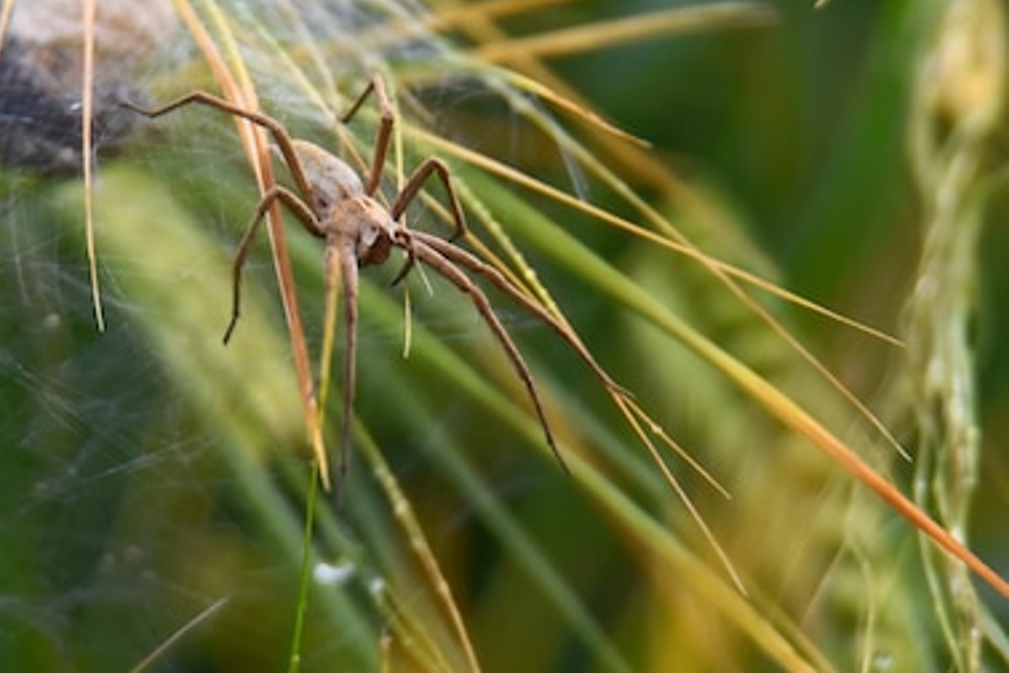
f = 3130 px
What's the depth to the brown spider at x=377, y=236? Use a full sentence. -> The brown spider at x=377, y=236 sits 265 millimetres from the camera.
Actual length of the brown spider at x=377, y=236, please. Use a full sentence. -> Physically, the brown spider at x=377, y=236 is about 45 millimetres in length.
